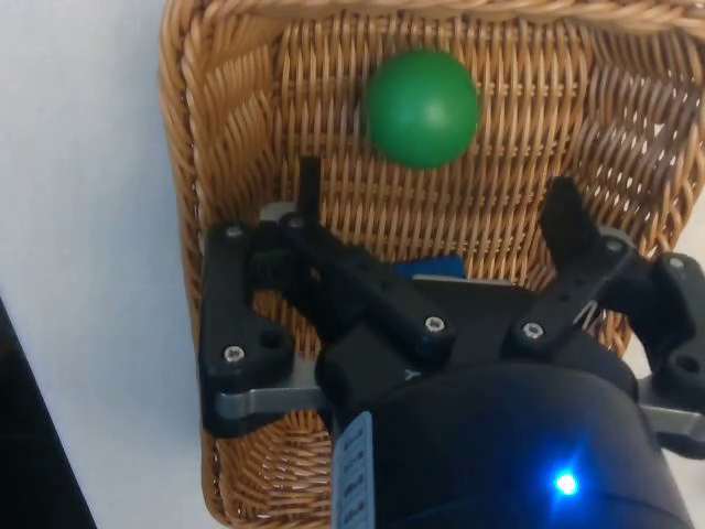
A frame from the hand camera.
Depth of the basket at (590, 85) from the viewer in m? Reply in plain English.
I'd say 0.271 meters.
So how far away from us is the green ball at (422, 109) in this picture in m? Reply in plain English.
0.243 meters or so.
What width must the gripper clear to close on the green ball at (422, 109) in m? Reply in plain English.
roughly 0.042 meters
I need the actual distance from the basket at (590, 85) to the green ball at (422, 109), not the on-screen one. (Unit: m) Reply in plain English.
I get 0.077 meters.
